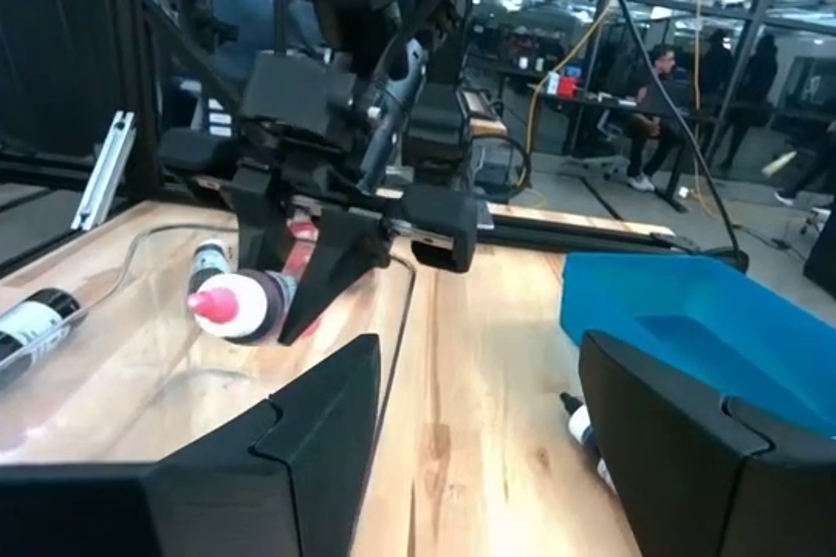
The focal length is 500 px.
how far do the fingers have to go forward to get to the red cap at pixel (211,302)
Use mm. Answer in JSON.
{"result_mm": 86}

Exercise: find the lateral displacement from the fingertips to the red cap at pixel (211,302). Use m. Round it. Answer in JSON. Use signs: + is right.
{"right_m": -0.10}

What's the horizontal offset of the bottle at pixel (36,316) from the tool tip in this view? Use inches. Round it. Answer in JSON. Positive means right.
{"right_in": -11}

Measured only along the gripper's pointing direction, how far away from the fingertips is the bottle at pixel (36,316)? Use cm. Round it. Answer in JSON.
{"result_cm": 21}

